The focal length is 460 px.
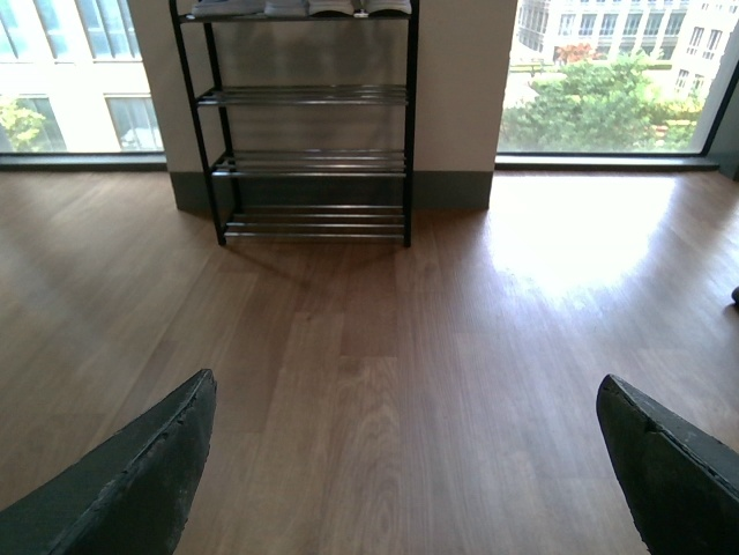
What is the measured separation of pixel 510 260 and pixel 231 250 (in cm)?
69.6

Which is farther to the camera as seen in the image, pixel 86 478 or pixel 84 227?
pixel 84 227

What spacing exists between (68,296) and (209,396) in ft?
3.62

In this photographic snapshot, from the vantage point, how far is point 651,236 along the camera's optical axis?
1.22m

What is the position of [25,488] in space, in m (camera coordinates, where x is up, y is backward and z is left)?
(-0.284, -0.631, 0.476)

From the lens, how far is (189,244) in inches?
46.69

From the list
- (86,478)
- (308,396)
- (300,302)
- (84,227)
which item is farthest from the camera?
(84,227)

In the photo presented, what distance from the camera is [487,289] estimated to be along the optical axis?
40.42 inches

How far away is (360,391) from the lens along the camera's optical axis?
77.7cm

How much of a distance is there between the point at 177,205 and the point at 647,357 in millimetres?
1255

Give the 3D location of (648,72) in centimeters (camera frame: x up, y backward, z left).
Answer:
(65.6, -141.7, -86.7)

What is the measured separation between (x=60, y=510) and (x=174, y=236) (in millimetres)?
1270

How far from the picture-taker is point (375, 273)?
107.9 centimetres

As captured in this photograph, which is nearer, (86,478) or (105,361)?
(86,478)

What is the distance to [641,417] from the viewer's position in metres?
0.08

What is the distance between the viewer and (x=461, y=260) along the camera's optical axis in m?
1.12

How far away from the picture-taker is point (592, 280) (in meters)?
1.06
